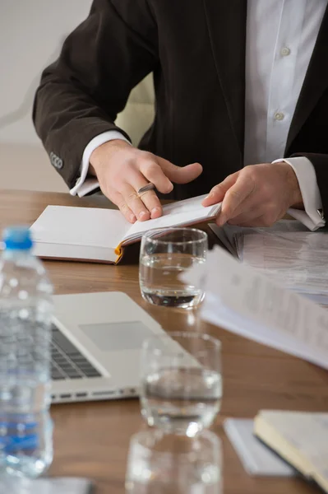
Between the glass of water at pixel (181, 382) and the open book at pixel (104, 230), the one more in the foreground is the glass of water.
Taking depth into account, the glass of water at pixel (181, 382) and the laptop at pixel (98, 346) are 0.19 metres apart.
The photo places the laptop at pixel (98, 346) at a depth of 1.39 metres.
The distance of the open book at pixel (104, 230) from the laptop keyboard at pixel (68, 359) is about 0.51 metres.
Along the camera's viewing axis, the spot at pixel (104, 412) is 1.28 metres out.
The camera sees the laptop keyboard at pixel (68, 359) at a depth of 1.35 metres.
Between the spot at pixel (70, 264) and the spot at pixel (311, 377), the one more in the foreground is the spot at pixel (311, 377).
Between the spot at pixel (104, 412) and the spot at pixel (70, 264), the distance is 0.48 metres.
